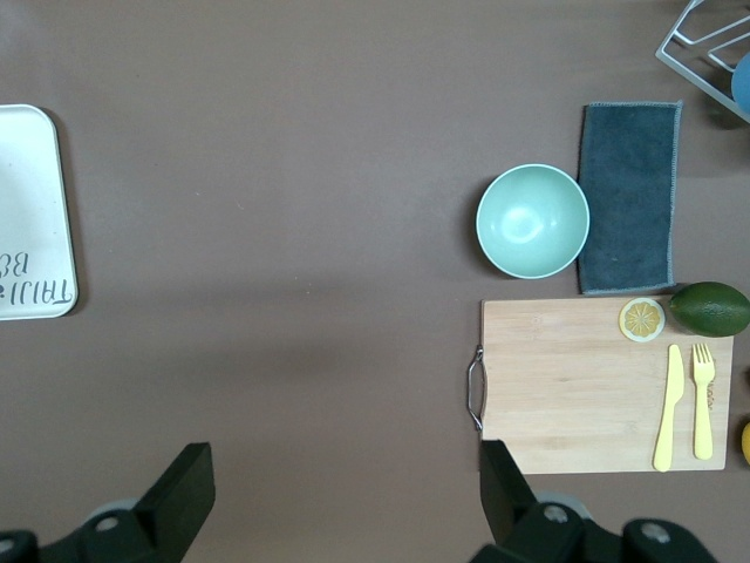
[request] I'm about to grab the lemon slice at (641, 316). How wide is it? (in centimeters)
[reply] Roughly 6.0 centimeters.
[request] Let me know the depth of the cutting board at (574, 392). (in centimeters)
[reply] Roughly 59.4 centimeters.
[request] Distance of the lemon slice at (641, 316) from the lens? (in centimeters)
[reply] Roughly 58.1 centimeters.
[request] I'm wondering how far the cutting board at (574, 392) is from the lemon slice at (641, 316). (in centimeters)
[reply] Roughly 13.0 centimeters.
